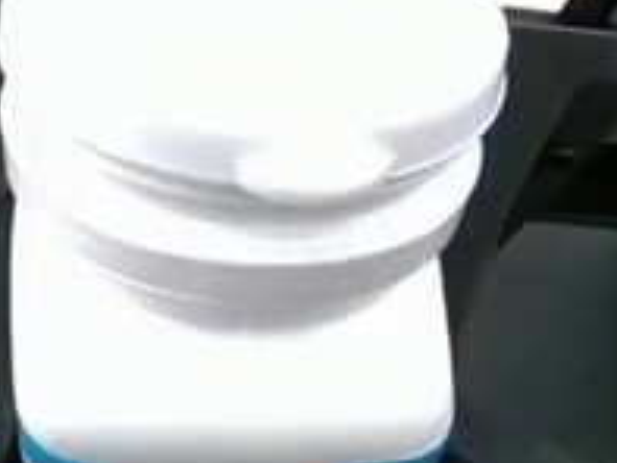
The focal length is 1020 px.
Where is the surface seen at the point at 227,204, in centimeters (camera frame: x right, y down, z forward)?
(-0.6, -0.2, 6.9)

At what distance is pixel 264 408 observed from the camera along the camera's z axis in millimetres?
76

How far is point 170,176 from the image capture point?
0.067 m

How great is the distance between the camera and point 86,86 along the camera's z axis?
67mm

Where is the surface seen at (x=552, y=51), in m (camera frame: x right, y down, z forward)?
(0.029, -0.022, 0.132)

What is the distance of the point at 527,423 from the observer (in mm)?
364

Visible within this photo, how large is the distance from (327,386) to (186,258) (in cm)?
1.6

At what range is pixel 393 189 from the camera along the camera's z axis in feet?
0.238

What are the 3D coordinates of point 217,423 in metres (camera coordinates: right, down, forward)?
(-0.007, 0.014, 0.076)

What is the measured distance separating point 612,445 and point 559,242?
0.351 feet

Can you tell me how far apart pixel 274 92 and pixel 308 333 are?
0.062ft

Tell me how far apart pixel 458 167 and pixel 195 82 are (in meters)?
0.021

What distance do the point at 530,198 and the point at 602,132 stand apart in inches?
0.56

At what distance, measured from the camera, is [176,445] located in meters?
0.076

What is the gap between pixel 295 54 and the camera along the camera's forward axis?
0.074 metres

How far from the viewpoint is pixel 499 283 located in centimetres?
42.1

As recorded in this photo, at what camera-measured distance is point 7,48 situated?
7.3 cm
